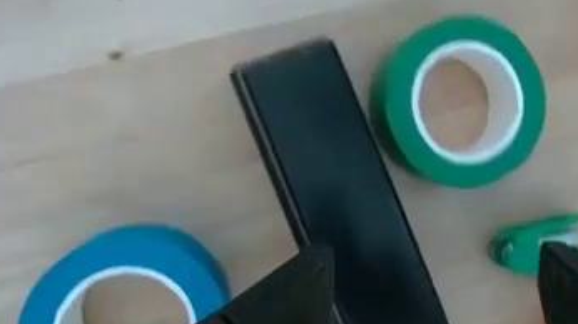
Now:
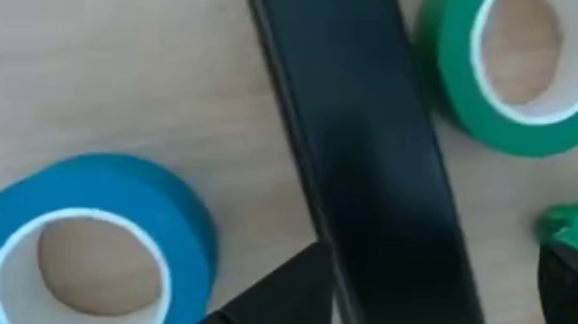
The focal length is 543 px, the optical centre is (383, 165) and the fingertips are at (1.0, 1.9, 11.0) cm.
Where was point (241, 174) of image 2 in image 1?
[242, 230]
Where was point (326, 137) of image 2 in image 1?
[310, 194]
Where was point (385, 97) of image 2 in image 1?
[347, 154]
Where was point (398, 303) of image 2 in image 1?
out of view
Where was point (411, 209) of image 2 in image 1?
[381, 246]
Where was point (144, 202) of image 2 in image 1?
[170, 257]
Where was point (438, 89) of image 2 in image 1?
[391, 145]
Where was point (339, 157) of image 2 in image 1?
[322, 209]
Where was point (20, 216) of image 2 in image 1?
[74, 278]
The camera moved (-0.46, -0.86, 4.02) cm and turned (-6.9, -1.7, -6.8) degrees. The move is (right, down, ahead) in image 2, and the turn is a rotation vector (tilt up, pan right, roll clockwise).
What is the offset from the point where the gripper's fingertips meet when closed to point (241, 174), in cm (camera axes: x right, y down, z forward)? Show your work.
In image 1: (242, 230)
Lens distortion: small
With the camera's turn undone = (242, 230) rotated by (6.9, 1.7, 6.8) degrees = (257, 148)
Disparity in y = 148 - 174 = -26 px
Pixels from centre = 148 - 165 = -17 px
Depth = (focal length * move down - pixels from centre * move ahead) / disparity = (543 * (-0.86) - (-17) * 4.02) / (-26) = (-466.98 - (-68.34)) / (-26) = -398.64 / (-26) = 15.3 cm
Right of the camera = (x - centre x) * depth / focal length = (241 - 383) * 15.3 / 543 = -4.0 cm
Down from the camera = (y - centre y) * depth / focal length = (174 - 165) * 15.3 / 543 = 0.3 cm
From the fingertips = (right, down, depth) - fingertips = (-4.0, 0.3, 15.3) - (1.0, 1.9, 11.0) = (-5.0, -1.6, 4.3) cm
Between the fingers? no
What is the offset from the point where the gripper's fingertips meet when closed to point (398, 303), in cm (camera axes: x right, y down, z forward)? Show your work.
In image 1: out of view, so can't triangulate
Estimated depth: about 12.7 cm
Right of the camera = (x - centre x) * depth / focal length = (398 - 383) * 12.7 / 543 = 0.4 cm
Down from the camera = (y - centre y) * depth / focal length = (303 - 165) * 12.7 / 543 = 3.2 cm
From the fingertips = (right, down, depth) - fingertips = (0.4, 3.2, 12.7) - (1.0, 1.9, 11.0) = (-0.6, 1.3, 1.7) cm
Between the fingers? no
